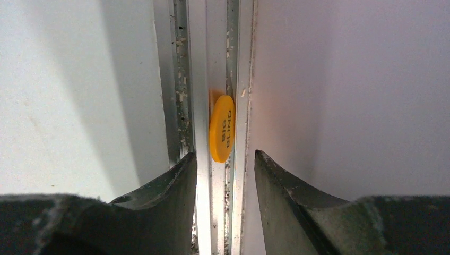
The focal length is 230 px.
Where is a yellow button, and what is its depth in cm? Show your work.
Position in the image: (221, 125)
Endpoints: (222, 95), (222, 162)
Size in pixels = 162 - 95 = 67 px
True size ≈ 4.7 cm
Distance = focal length * true size / size in pixels = 230 * 4.7 / 67 = 16.1 cm
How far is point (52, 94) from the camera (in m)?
0.089
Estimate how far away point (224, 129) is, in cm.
16.0
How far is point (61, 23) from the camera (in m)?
0.082
